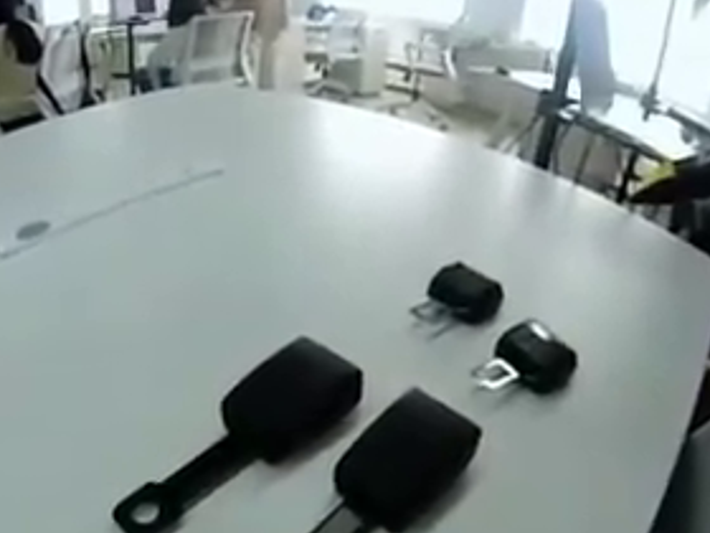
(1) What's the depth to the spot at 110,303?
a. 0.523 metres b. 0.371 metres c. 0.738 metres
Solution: b.
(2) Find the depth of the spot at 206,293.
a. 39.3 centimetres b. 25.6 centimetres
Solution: a.
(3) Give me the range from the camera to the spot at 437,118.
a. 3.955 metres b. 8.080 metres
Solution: a.
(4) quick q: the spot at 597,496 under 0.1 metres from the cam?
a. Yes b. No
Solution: b.
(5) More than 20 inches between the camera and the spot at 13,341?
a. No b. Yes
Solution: a.
